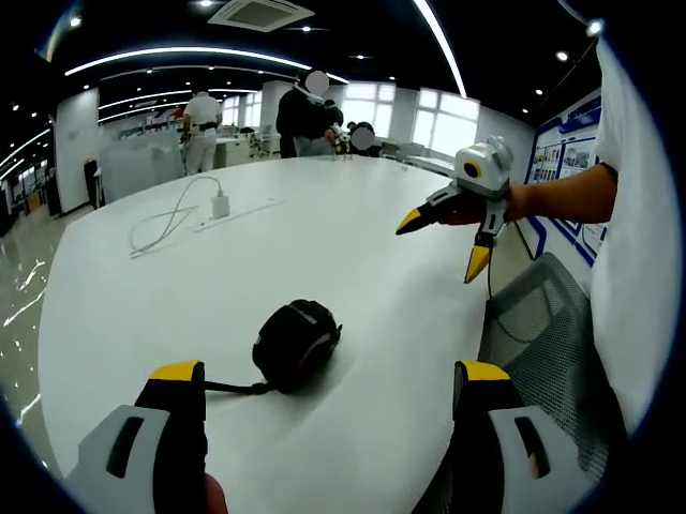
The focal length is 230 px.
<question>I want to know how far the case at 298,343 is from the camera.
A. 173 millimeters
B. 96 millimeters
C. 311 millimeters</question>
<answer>A. 173 millimeters</answer>
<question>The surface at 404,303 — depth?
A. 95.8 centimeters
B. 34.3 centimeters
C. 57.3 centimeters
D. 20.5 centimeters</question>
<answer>B. 34.3 centimeters</answer>
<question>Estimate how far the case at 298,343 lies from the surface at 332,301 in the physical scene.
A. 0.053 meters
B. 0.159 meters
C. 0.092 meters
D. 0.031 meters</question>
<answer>B. 0.159 meters</answer>
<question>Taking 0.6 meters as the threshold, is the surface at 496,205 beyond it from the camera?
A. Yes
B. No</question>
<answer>B. No</answer>
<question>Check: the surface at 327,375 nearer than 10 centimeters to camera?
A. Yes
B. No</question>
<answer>B. No</answer>
